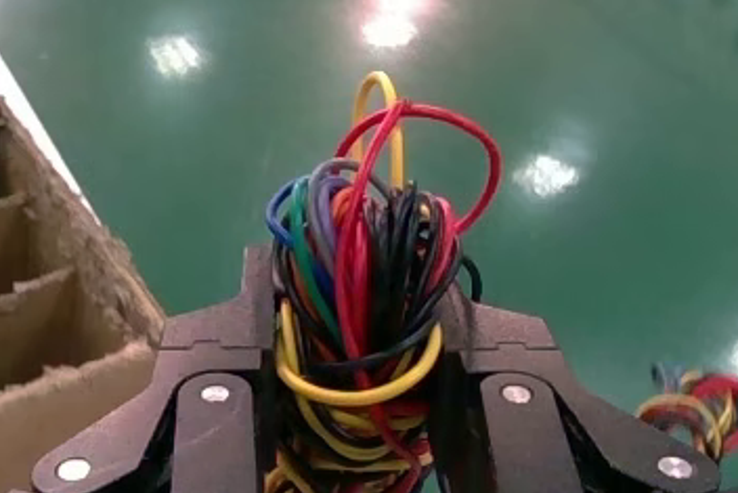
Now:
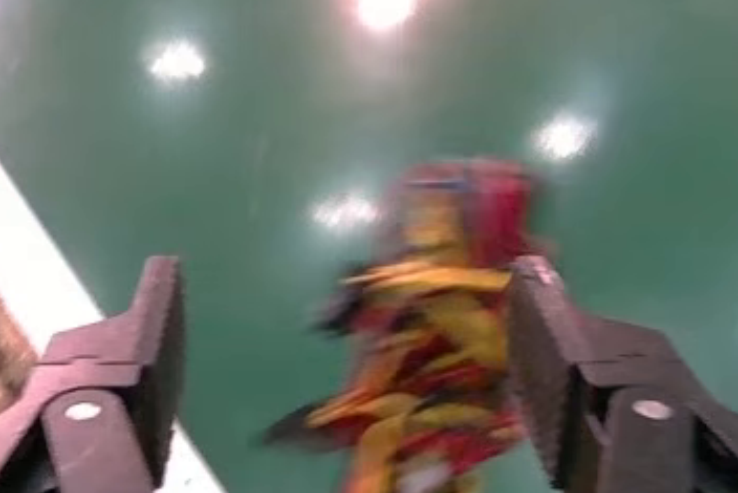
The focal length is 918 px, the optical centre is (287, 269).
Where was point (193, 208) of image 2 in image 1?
[201, 207]
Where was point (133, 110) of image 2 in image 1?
[152, 109]
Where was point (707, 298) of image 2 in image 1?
[658, 340]
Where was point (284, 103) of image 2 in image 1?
[292, 118]
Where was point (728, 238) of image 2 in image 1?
[684, 287]
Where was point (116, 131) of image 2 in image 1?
[135, 127]
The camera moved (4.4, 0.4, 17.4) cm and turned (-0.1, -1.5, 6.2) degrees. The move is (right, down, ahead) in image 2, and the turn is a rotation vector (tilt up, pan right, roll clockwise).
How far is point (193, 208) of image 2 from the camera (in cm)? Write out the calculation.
In image 1: (201, 207)
Lens distortion: small
Corrected for the turn = (201, 207) rotated by (0.1, 1.5, -6.2) degrees = (219, 214)
Disparity in x = 219 - 193 = 26 px
Pixels from centre = 219 - 287 = -68 px
Depth = (focal length · move right - pixels from centre · move ahead) / disparity = (918 · 4.4 - (-68) · 17.4) / 26 = (4039.2 - (-1183.2)) / 26 = 5222.4 / 26 = 200.9 cm
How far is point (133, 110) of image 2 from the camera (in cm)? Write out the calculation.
In image 1: (152, 109)
Lens distortion: small
Corrected for the turn = (152, 109) rotated by (0.1, 1.5, -6.2) degrees = (160, 122)
Disparity in x = 160 - 133 = 27 px
Pixels from centre = 160 - 287 = -127 px
Depth = (focal length · move right - pixels from centre · move ahead) / disparity = (918 · 4.4 - (-127) · 17.4) / 27 = (4039.2 - (-2209.8)) / 27 = 6249 / 27 = 231.4 cm
